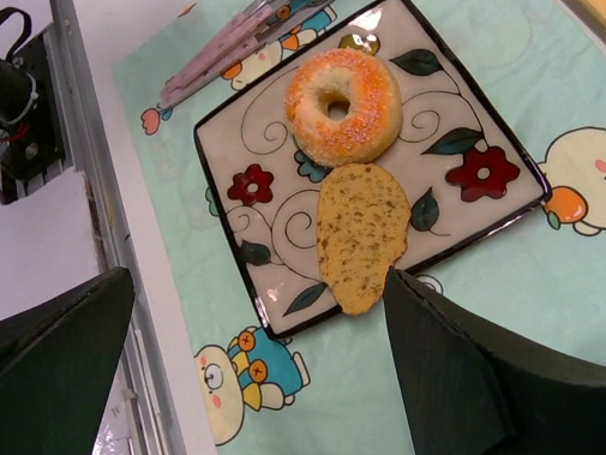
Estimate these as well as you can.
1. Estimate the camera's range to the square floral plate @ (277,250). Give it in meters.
The depth is 0.360 m.
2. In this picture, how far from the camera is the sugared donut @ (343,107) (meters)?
0.353 m.
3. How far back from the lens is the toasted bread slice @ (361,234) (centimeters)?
Looks like 31.6 cm.
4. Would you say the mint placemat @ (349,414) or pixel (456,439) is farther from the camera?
The mint placemat @ (349,414), by depth.
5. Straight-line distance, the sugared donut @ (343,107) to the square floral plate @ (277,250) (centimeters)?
About 11.8 cm, straight-line.
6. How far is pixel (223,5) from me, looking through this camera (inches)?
18.7 in, roughly.
